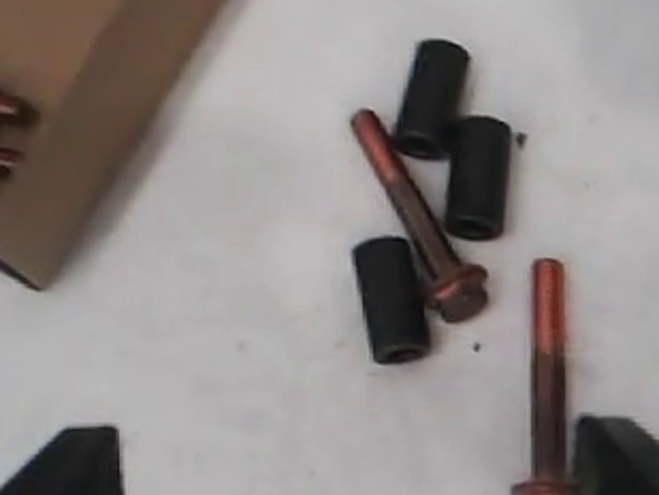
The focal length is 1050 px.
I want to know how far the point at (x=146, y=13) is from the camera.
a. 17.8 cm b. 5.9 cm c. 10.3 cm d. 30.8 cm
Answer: d
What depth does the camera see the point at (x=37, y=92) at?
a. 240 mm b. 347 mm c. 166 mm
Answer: b
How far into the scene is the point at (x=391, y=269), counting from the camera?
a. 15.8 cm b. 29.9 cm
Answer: b
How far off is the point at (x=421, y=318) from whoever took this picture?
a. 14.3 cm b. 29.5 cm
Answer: b
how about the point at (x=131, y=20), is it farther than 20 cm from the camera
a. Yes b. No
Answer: a
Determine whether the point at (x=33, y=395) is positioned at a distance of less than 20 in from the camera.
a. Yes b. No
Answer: a
